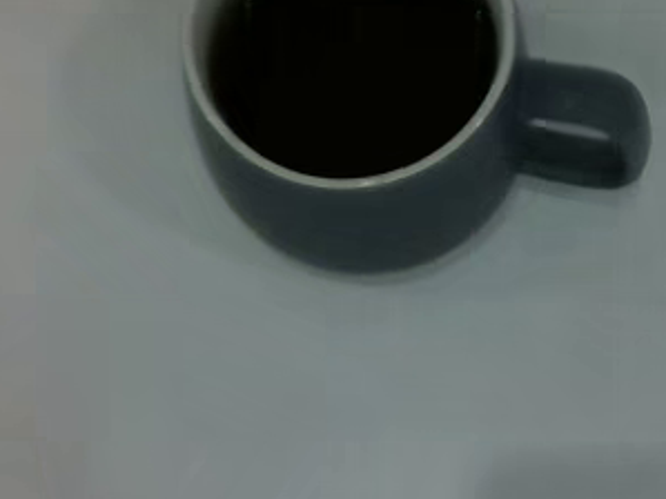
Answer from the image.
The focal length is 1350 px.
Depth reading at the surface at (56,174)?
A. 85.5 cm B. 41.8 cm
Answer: B
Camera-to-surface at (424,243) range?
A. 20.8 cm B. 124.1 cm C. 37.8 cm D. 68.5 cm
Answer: C
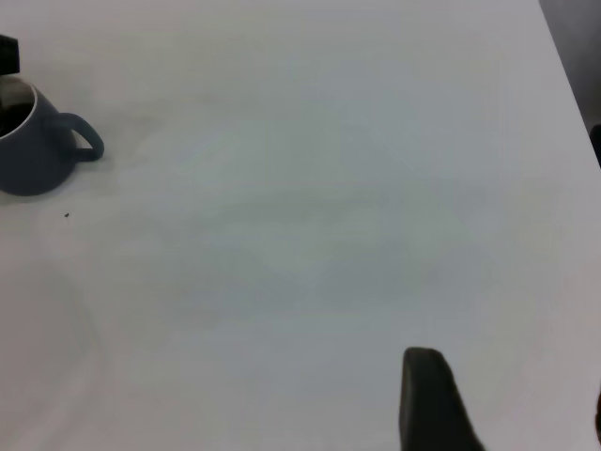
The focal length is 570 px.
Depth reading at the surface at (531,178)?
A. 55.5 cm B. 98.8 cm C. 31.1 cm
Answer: A
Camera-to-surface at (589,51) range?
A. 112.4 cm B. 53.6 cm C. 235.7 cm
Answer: A
